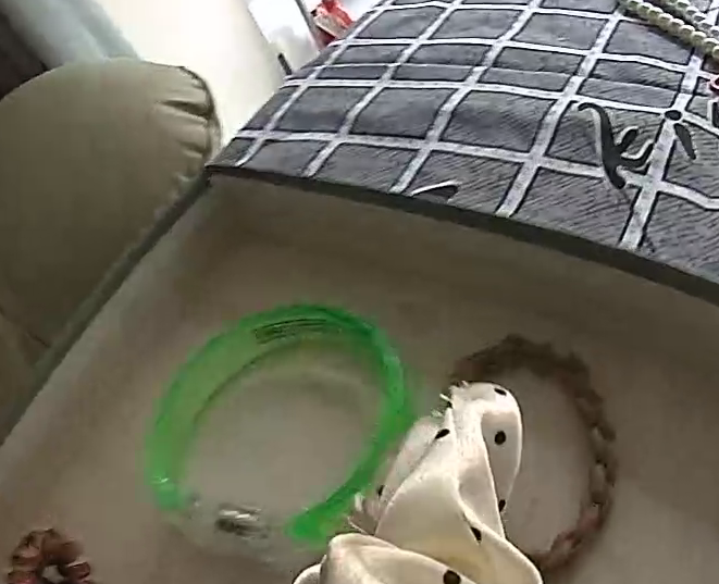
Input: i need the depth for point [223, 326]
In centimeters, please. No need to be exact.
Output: 22 centimeters
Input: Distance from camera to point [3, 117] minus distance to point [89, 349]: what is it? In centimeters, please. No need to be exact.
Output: 42 centimeters
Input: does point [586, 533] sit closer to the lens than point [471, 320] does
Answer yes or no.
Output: yes
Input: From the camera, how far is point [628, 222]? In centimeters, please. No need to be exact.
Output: 20 centimeters
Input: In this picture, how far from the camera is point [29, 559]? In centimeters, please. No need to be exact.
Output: 17 centimeters
